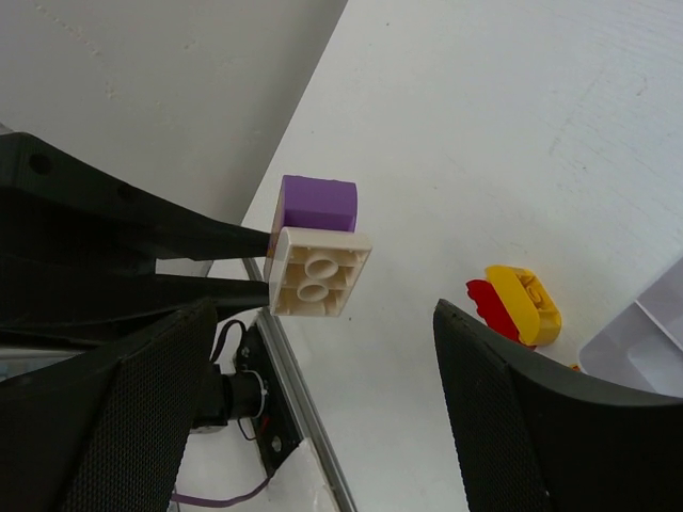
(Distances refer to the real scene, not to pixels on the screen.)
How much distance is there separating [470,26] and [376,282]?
0.262 m

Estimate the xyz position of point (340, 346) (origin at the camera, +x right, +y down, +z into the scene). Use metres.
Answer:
(-0.001, 0.097, 0.486)

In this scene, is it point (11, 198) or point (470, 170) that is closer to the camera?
point (11, 198)

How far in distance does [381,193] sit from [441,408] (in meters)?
0.226

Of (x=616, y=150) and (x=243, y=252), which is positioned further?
(x=616, y=150)

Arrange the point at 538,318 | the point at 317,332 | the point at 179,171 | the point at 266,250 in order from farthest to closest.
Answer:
the point at 179,171
the point at 317,332
the point at 538,318
the point at 266,250

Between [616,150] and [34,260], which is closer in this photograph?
[34,260]

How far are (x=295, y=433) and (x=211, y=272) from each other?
0.383 m

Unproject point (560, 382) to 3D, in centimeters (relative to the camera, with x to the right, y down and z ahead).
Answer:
(4.1, 2.2, 7.7)

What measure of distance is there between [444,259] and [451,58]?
194 millimetres

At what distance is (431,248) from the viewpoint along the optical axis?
0.395 meters

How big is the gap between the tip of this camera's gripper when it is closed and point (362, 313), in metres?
0.317

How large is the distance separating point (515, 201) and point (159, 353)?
0.992 feet

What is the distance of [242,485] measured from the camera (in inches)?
24.75

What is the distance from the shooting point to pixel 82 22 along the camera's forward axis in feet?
1.594

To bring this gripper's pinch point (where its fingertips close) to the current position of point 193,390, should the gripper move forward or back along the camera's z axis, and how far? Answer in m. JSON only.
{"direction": "back", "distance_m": 0.022}

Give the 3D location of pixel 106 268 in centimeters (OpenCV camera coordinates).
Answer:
(-10.9, 0.3, 19.1)

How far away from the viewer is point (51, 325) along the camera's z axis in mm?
143

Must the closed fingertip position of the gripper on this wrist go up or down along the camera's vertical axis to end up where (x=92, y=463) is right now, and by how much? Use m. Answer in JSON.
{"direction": "down", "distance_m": 0.020}

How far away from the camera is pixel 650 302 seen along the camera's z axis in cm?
18.5

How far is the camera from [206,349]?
0.140 meters

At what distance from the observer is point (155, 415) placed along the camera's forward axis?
0.101 meters

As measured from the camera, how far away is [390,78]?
462 mm

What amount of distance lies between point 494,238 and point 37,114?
22.64 inches

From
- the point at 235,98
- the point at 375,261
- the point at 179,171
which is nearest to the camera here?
the point at 375,261

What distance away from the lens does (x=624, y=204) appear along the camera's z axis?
27.1 cm

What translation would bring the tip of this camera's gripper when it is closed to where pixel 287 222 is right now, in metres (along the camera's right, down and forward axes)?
(-0.016, -0.033, 0.020)
